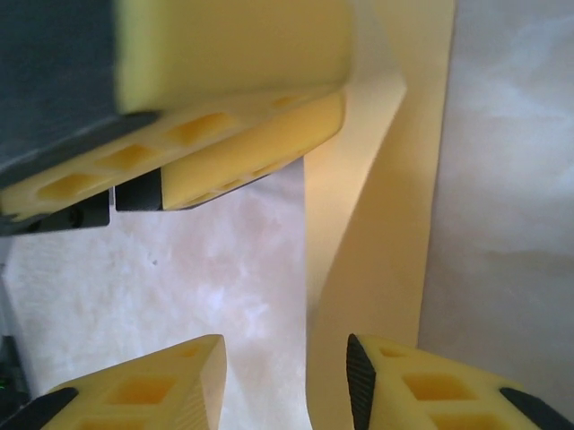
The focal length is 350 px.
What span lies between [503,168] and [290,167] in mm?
84

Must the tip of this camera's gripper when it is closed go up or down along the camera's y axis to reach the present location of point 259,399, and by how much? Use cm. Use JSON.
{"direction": "down", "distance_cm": 3.8}

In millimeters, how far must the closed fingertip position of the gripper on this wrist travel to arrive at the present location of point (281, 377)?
52

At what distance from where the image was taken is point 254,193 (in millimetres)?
170

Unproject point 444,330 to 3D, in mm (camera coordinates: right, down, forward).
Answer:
(45, 32, 101)

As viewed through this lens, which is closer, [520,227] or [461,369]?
[461,369]

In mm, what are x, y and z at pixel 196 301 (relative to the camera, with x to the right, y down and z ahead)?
(-47, 43, 185)

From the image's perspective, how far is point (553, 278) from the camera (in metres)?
0.09

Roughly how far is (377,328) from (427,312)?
0.02 meters

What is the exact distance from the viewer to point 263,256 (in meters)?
0.16

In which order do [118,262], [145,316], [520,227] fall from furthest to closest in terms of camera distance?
[118,262] → [145,316] → [520,227]

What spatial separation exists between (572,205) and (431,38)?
7.2 cm

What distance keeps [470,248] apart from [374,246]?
2.9cm

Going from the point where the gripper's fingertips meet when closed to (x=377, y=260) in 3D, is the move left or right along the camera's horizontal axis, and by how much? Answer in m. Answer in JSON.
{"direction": "right", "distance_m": 0.029}

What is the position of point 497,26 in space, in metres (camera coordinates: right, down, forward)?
(0.064, -0.059, 0.107)

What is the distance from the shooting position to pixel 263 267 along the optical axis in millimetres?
156

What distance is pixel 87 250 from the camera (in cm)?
31.0

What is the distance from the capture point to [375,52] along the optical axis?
10.0 cm

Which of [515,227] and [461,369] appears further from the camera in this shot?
[515,227]

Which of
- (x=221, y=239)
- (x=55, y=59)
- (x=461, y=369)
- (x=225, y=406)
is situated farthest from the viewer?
(x=221, y=239)

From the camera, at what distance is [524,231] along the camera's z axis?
92mm

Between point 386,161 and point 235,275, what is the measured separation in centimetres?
8.7

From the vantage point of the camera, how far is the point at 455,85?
0.11 metres

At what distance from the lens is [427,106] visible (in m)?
0.12

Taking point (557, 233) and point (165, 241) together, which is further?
point (165, 241)

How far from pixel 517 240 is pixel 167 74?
3.72 inches

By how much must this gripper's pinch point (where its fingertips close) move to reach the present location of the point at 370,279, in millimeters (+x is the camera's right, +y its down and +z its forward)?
(27, -15, 23)
